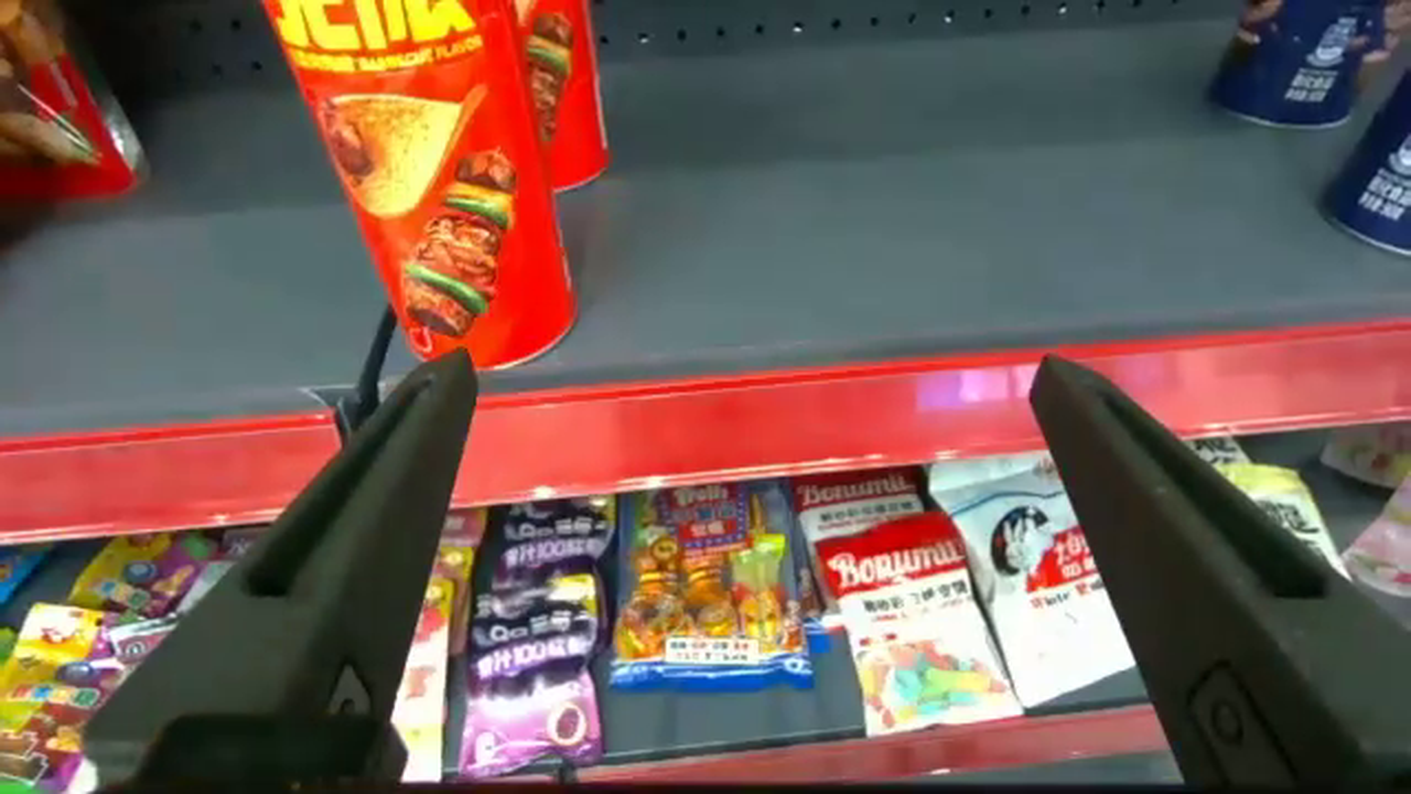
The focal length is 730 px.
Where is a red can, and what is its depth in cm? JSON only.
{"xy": [408, 65], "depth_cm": 18.8}
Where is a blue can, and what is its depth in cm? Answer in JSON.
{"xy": [1306, 43], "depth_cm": 34.3}
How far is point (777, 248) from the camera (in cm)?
30.6
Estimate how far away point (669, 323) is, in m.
0.270
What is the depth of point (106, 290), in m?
0.305
